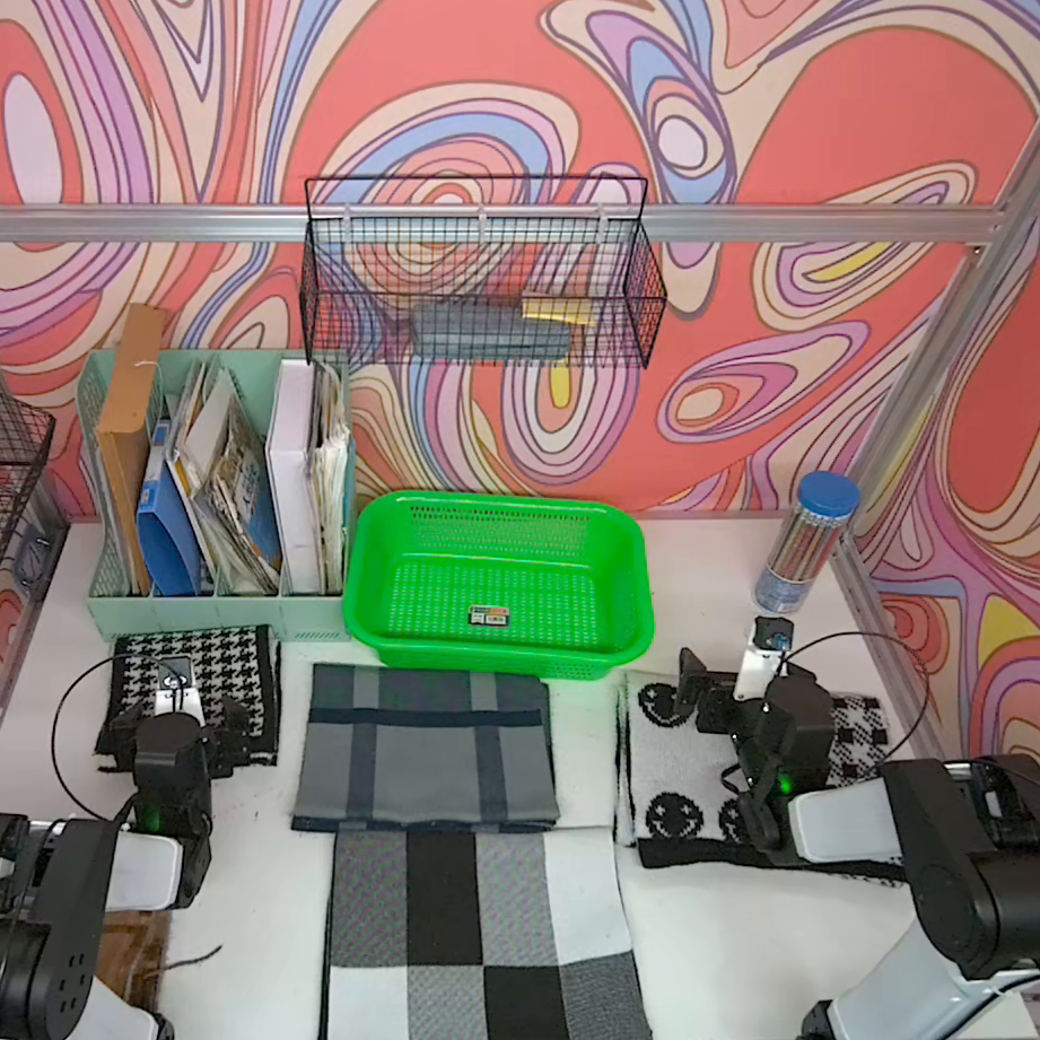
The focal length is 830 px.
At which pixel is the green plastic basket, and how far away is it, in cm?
(451, 586), 114.3 cm
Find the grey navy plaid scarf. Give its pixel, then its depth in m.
(412, 748), 0.966 m
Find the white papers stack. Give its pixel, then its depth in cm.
(307, 434), 95.2 cm
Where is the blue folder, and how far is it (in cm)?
(169, 558), 98.4 cm
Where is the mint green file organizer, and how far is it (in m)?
(217, 488), 0.954 m
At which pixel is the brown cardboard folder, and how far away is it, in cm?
(130, 421), 85.7 cm
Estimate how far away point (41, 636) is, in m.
1.098
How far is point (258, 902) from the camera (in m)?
0.967
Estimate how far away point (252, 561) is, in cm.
101.6
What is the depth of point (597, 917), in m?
0.842
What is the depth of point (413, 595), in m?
1.140
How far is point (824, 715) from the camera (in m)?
0.732
